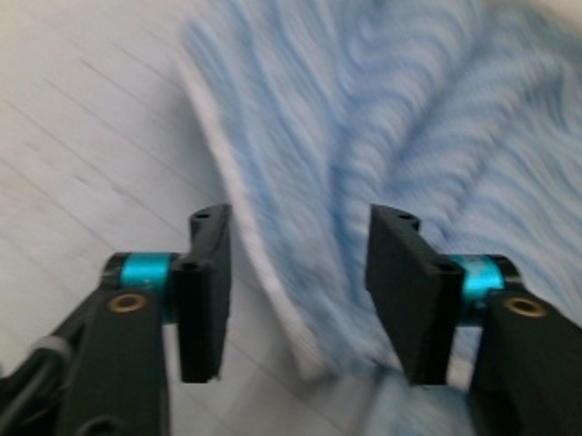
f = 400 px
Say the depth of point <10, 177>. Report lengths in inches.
About 5.6 inches.
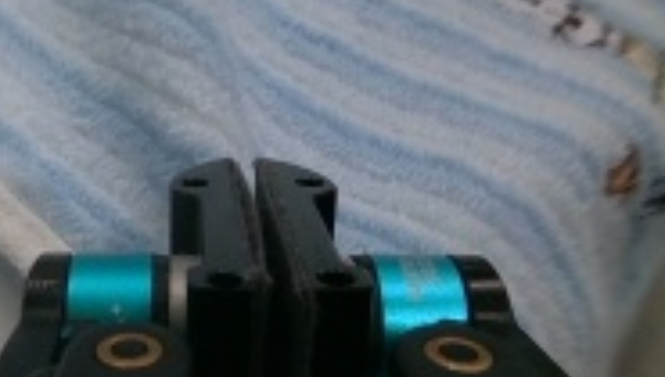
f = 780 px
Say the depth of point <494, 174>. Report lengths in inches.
About 5.6 inches.
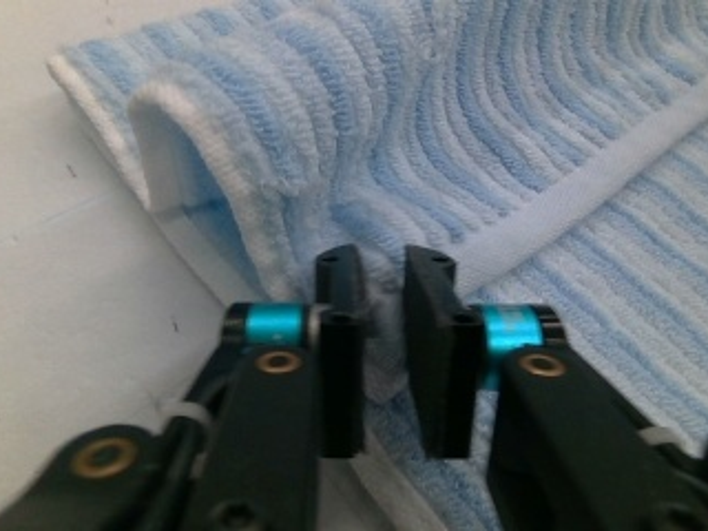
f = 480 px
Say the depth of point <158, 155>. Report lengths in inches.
About 3.8 inches.
